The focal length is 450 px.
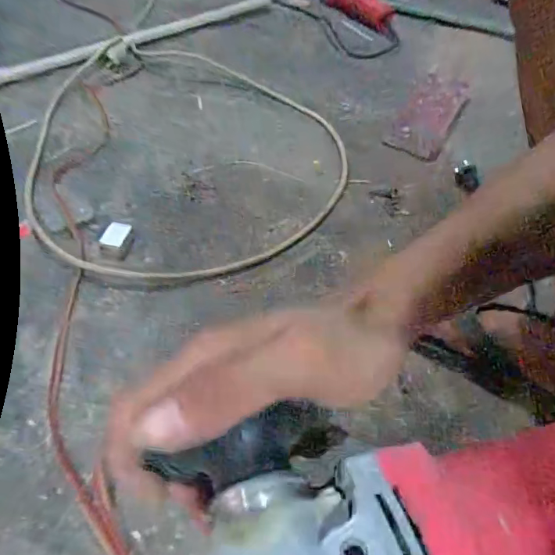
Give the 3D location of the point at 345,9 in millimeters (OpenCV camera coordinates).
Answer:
(170, -672, 1133)

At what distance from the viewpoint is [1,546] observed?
378mm

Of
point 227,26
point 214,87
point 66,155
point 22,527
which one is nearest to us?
point 22,527

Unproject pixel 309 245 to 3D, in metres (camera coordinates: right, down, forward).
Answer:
(0.044, -0.045, 0.632)

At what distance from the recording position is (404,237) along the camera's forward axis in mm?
653

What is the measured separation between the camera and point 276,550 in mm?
146

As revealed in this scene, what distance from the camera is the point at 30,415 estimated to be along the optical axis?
450mm

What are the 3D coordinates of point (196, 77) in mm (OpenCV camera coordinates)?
(-162, -401, 906)

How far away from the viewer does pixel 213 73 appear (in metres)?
0.906

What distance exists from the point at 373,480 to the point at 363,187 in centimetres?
61.5

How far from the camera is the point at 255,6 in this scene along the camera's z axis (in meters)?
1.179

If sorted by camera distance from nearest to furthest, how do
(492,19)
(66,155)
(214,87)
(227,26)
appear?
1. (66,155)
2. (214,87)
3. (227,26)
4. (492,19)

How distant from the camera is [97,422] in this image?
448 mm

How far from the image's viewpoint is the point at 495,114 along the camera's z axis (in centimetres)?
89.9

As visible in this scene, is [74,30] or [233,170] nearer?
[233,170]

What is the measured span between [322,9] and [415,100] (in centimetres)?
45.0

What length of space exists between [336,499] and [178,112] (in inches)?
31.60

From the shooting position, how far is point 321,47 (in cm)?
107.2

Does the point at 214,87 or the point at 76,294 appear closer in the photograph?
the point at 76,294

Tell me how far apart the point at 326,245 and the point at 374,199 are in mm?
132

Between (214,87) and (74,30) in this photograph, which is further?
(74,30)

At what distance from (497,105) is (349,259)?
0.550 metres
